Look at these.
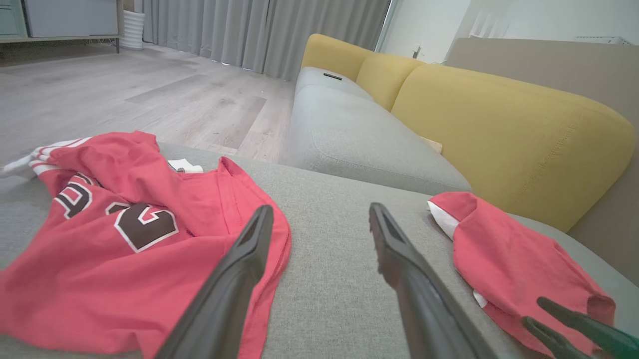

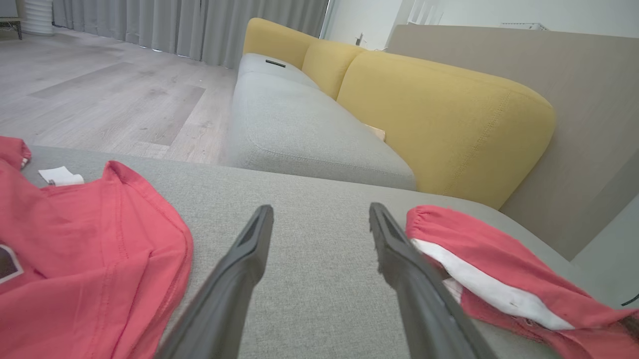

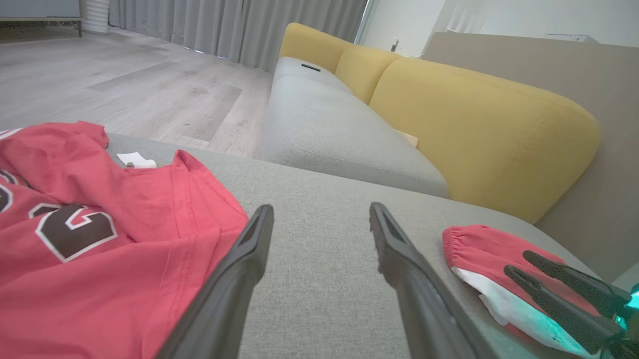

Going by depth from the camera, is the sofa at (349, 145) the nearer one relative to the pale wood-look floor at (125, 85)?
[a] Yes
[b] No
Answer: [a]
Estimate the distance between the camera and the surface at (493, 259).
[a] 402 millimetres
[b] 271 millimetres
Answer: [b]
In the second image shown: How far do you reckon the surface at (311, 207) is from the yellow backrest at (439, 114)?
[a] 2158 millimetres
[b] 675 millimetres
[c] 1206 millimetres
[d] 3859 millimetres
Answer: [b]
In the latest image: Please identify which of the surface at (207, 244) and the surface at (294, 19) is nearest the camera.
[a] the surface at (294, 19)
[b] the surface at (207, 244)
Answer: [b]
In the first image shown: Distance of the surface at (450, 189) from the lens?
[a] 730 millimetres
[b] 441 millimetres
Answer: [a]
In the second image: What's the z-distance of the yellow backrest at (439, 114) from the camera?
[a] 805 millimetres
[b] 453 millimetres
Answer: [a]
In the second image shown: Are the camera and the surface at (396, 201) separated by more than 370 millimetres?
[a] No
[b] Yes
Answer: [b]
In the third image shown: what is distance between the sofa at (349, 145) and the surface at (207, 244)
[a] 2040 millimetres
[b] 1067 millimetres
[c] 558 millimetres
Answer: [c]
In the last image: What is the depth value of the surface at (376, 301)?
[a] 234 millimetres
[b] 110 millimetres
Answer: [a]
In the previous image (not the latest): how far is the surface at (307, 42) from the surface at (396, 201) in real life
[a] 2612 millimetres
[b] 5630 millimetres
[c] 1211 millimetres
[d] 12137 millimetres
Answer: [a]
